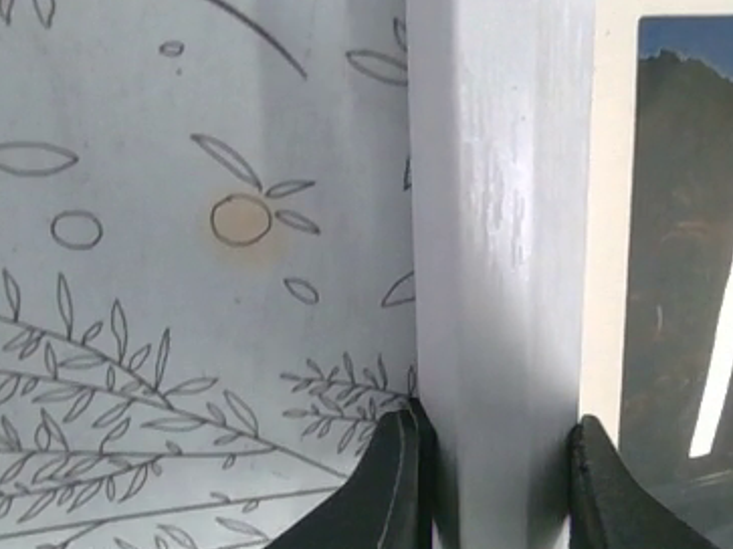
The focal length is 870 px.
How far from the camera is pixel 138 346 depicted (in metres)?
0.138

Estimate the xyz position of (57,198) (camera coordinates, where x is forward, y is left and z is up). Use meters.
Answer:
(0.129, 0.042, 0.010)

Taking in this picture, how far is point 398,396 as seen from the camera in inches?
5.87

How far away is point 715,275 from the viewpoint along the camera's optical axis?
15.0 cm

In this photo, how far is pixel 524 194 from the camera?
4.85 inches

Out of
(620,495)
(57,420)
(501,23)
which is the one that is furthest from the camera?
(57,420)

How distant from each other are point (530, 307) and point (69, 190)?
67 mm

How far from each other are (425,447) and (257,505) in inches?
1.57

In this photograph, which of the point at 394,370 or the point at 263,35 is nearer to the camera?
the point at 263,35

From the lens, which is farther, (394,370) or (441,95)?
(394,370)

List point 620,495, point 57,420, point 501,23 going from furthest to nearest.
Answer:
point 57,420 > point 501,23 > point 620,495

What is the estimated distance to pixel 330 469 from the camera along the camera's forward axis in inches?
5.97

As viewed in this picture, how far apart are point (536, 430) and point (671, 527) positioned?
0.152ft

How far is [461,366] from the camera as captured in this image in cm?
12.7

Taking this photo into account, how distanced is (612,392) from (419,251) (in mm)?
49

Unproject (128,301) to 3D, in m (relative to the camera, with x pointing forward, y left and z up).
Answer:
(0.136, 0.034, -0.004)

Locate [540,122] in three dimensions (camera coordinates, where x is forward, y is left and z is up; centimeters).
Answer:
(12.2, -2.5, 2.2)

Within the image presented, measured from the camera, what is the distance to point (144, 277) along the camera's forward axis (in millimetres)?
135

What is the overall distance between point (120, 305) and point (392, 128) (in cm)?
4.8

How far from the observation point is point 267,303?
5.49 inches

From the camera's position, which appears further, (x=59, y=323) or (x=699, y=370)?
(x=699, y=370)

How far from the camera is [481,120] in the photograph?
0.120 m

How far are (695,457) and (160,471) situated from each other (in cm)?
10.0
